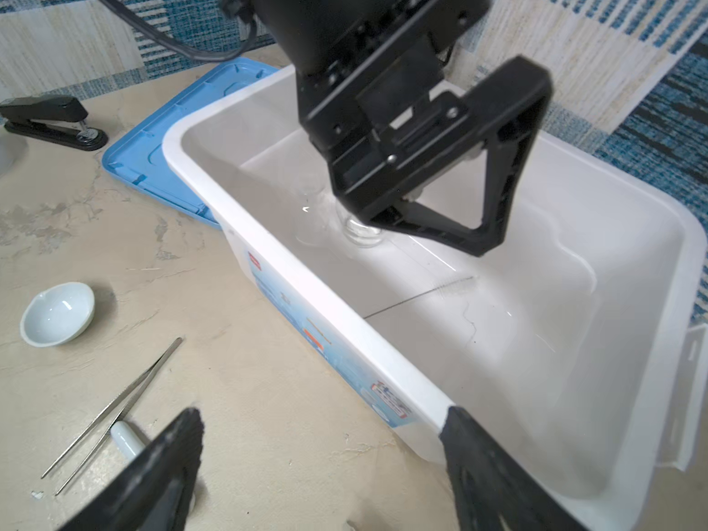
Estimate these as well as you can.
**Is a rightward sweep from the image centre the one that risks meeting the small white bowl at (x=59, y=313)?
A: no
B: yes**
A: no

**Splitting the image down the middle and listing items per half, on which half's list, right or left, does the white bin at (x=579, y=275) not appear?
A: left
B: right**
A: left

